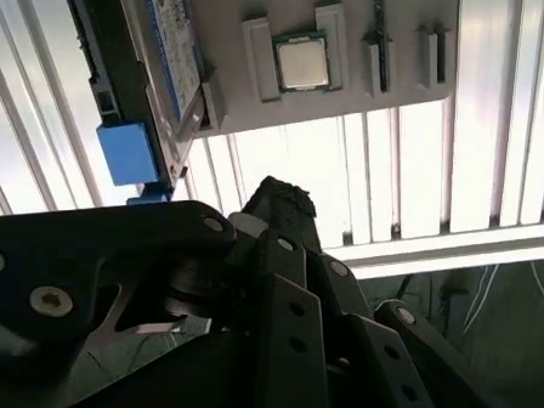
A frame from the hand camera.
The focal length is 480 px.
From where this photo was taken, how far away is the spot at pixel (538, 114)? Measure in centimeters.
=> 36.2 centimeters.
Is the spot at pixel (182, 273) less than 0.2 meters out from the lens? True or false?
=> True.
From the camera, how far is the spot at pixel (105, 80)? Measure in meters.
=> 0.193 meters.
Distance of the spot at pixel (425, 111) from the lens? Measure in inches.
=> 14.2 inches.
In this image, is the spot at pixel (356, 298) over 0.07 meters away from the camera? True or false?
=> True.
